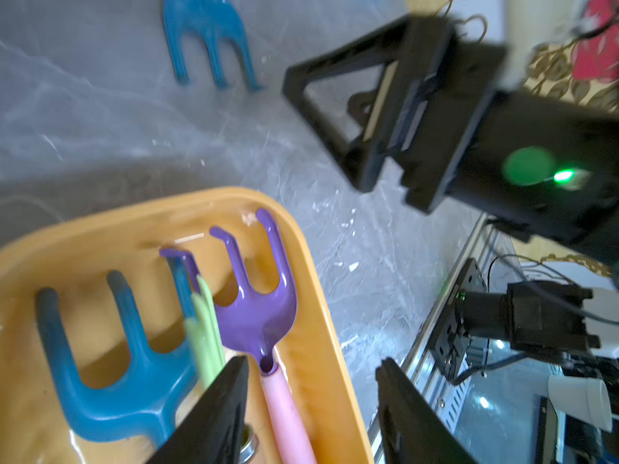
The forward offset of the handle @ [294, 445] from the gripper's fingertips along the approach axis is 4.1 cm.
In the photo, the handle @ [294, 445] is found to the left of the gripper.
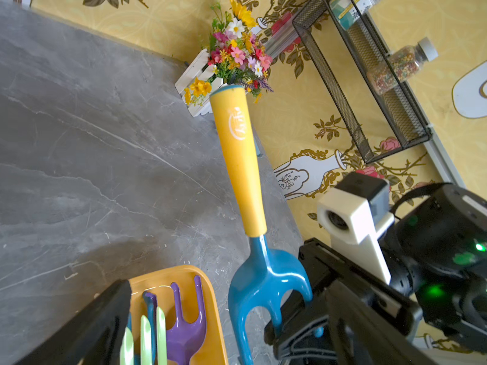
The forward offset of the handle @ [229, 98] from the gripper's fingertips along the approach axis is 7.2 cm.
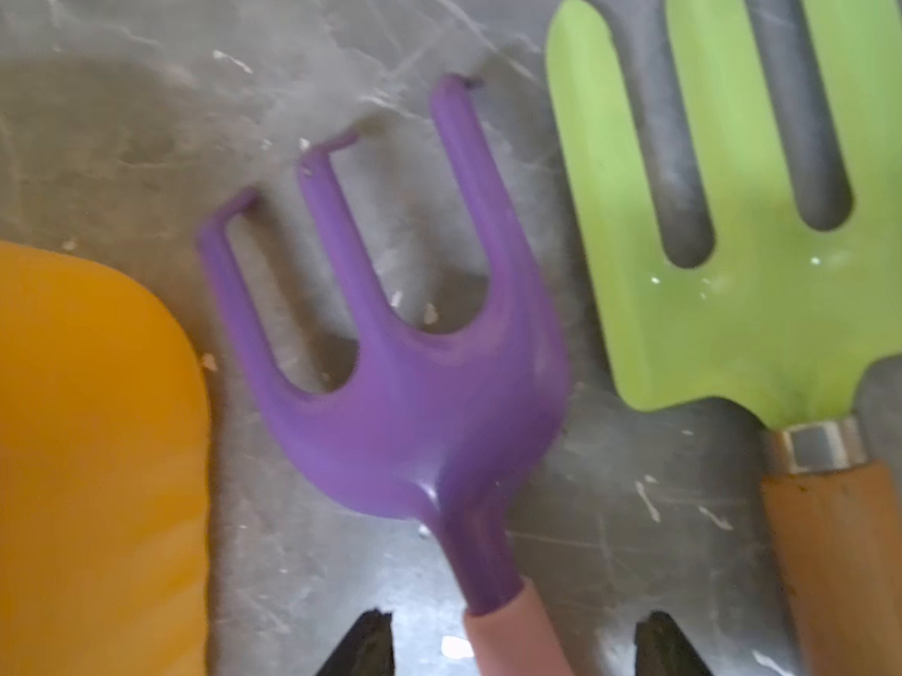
The forward offset of the purple fork from the gripper's fingertips along the approach axis is 2.5 cm.
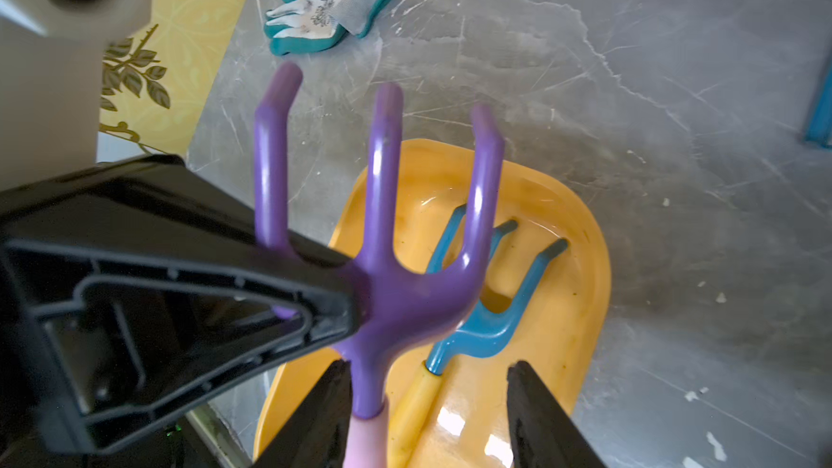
The forward offset of the purple fork from the gripper's fingertips along the approach axis is 1.6 cm.
